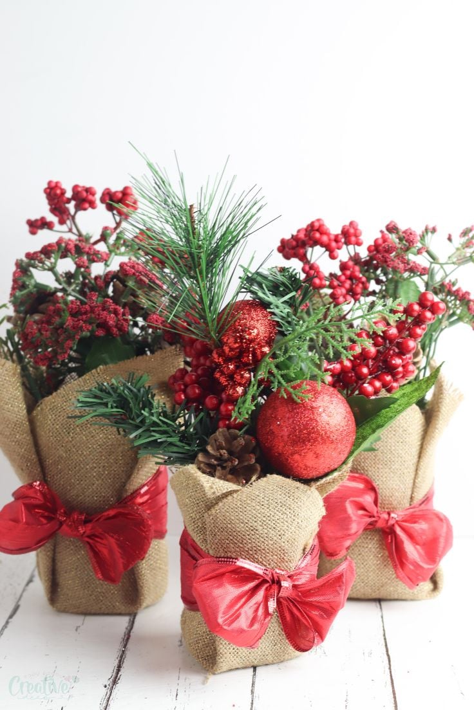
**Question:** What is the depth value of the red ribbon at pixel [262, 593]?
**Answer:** Around 686 mm.

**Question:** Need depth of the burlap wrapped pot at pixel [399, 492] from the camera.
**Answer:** Around 809 mm.

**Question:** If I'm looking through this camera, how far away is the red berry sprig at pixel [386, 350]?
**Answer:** Around 722 mm.

